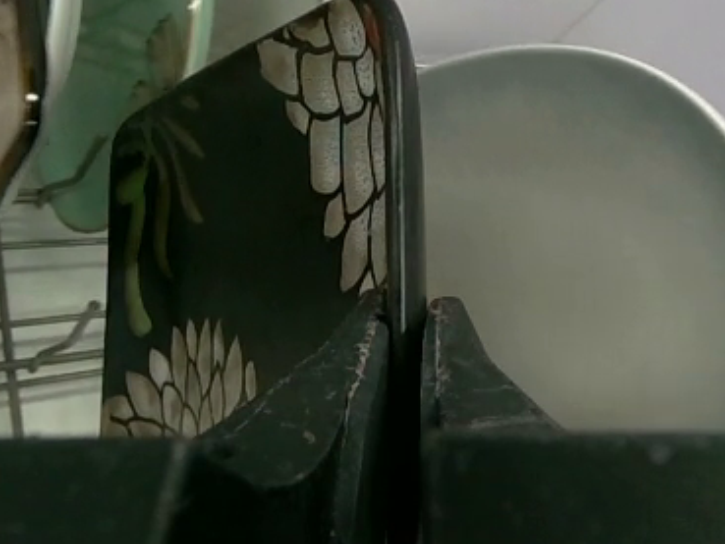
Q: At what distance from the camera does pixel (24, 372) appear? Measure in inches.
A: 15.7 inches
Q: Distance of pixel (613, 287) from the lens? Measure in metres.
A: 0.218 metres
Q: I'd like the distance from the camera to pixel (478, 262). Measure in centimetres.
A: 25.7 centimetres
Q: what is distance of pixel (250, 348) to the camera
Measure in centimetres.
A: 18.6 centimetres
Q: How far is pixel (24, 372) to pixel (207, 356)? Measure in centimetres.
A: 23.4 centimetres
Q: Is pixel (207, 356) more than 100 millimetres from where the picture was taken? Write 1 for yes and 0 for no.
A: 1
